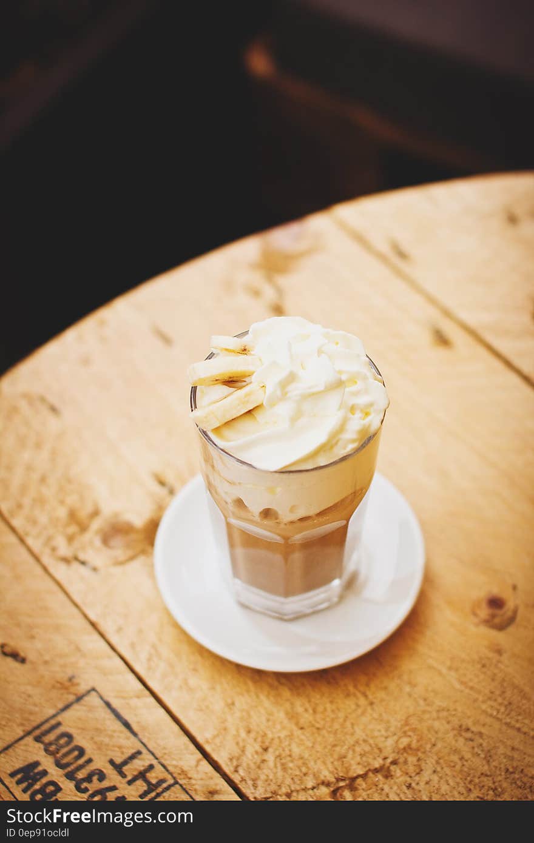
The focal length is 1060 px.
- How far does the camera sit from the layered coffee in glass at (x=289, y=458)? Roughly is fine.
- 0.45 m
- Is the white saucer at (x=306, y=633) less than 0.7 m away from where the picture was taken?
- yes
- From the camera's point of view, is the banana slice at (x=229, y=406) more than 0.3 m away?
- yes
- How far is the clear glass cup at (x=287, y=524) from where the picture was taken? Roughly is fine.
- 0.48 m
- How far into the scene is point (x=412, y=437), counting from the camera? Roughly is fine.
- 0.59 m
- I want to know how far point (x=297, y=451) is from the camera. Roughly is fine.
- 0.45 m
